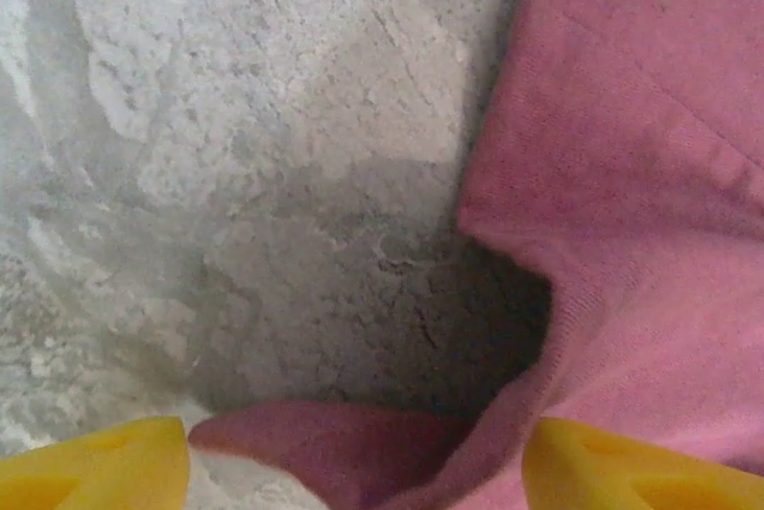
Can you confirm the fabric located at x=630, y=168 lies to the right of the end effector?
yes
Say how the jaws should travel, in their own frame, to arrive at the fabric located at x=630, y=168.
5.5 cm to the right, 3.7 cm up, 3.7 cm forward
